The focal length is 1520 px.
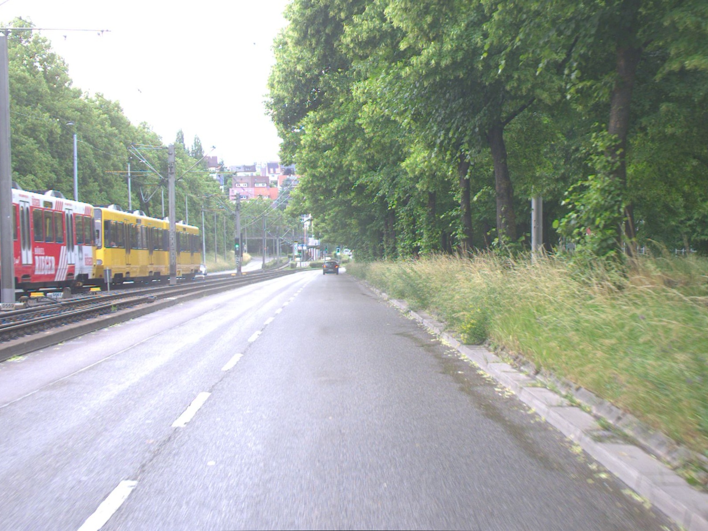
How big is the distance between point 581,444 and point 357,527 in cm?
387

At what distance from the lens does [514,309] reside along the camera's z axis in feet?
64.8

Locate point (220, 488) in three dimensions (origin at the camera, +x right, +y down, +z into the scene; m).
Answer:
(-0.84, 1.40, 9.56)

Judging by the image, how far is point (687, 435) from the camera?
9.73 meters

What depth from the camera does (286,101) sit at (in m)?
39.1

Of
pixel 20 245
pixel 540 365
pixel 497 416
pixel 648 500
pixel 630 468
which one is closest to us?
pixel 648 500

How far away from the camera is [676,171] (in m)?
41.1

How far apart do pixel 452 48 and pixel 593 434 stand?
50.1 ft

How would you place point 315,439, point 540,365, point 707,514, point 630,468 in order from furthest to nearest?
point 540,365 → point 315,439 → point 630,468 → point 707,514

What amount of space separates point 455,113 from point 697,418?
66.3 ft

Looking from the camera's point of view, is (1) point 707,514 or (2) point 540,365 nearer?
(1) point 707,514

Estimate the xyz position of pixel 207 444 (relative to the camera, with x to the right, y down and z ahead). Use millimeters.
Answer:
(-1115, 1356, 11552)

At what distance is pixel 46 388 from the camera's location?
635 inches

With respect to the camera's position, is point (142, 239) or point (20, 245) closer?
point (20, 245)

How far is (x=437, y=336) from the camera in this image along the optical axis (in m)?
25.5

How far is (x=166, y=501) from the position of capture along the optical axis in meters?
9.12

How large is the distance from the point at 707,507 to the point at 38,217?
139 feet

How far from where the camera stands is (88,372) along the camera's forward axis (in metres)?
18.2

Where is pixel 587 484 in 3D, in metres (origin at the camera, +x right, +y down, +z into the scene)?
(1.51, 1.40, 9.79)

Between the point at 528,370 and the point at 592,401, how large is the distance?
3867 mm

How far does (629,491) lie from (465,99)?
20.5 meters

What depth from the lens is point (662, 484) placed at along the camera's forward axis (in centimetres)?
898

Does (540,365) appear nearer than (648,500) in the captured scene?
No
